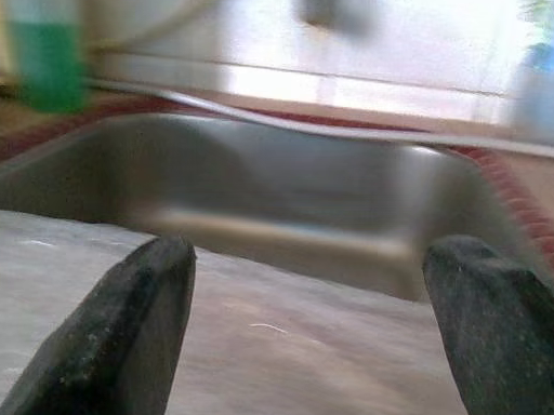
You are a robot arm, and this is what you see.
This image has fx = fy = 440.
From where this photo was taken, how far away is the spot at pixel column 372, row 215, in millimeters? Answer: 518 millimeters
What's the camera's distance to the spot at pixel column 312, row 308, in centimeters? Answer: 15.5 centimeters
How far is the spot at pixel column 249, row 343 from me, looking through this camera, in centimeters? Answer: 13.8 centimeters
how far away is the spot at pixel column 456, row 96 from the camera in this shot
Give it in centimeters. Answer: 53.9 centimeters
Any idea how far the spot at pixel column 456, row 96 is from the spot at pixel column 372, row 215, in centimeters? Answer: 18.0 centimeters
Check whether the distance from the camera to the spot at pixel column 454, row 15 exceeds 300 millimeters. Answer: yes
